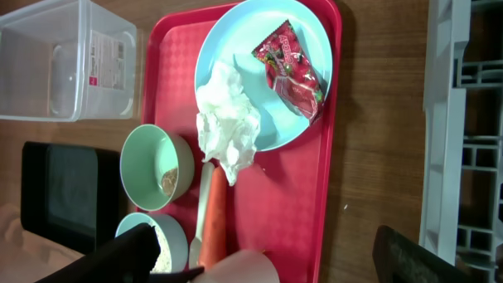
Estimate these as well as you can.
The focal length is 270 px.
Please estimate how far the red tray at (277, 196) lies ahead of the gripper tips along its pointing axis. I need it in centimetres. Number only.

19.8

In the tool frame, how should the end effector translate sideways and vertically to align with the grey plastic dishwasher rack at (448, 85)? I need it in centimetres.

right by 11.6, up by 3.3

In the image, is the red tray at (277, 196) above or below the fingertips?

above

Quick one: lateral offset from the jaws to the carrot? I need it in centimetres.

left by 6.4

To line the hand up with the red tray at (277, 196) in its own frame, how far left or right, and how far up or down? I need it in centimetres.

right by 1.6, down by 12.9

